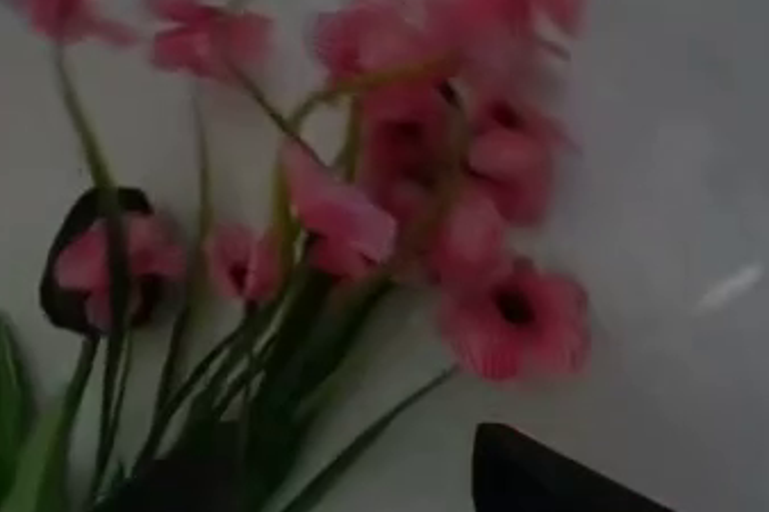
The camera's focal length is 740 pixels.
- If I put my fingers on the right side of the green leaf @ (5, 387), from the camera's view, are they between the green leaf and the bloom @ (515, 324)?
= yes
- Would shifting the bloom to the left, in the camera's view, reduce its clearance from the green leaf?
= yes
